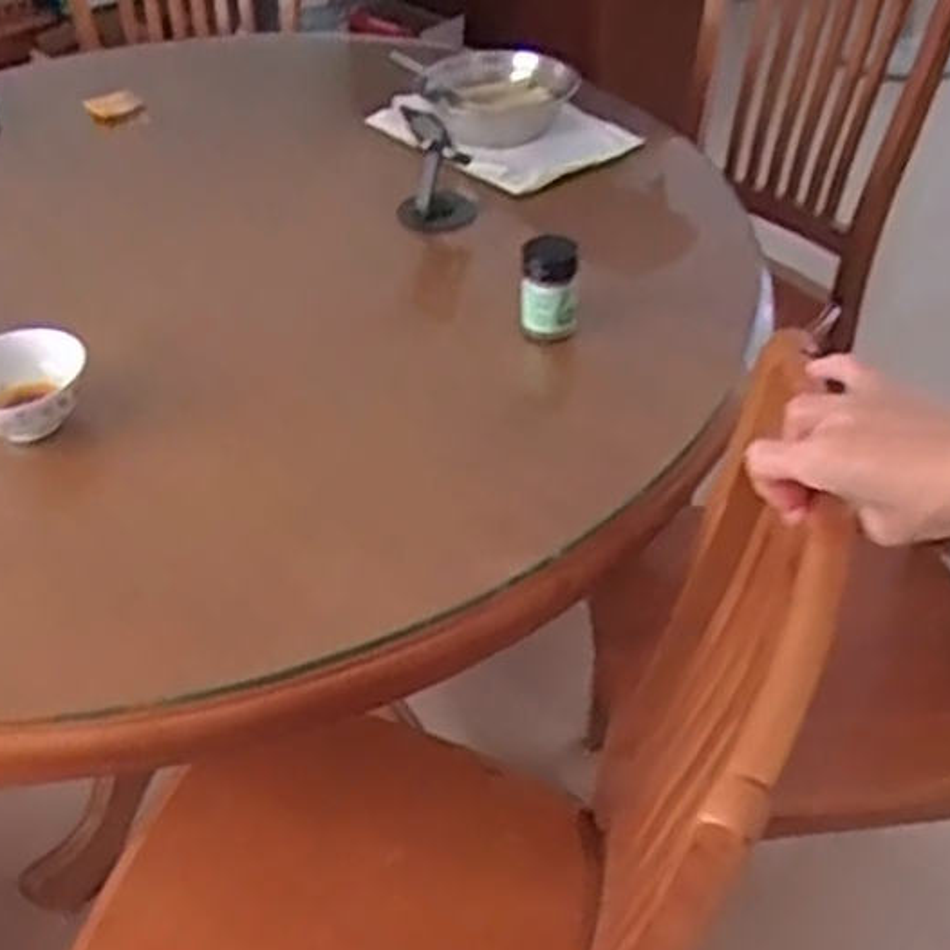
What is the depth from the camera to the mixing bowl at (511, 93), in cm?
134.5
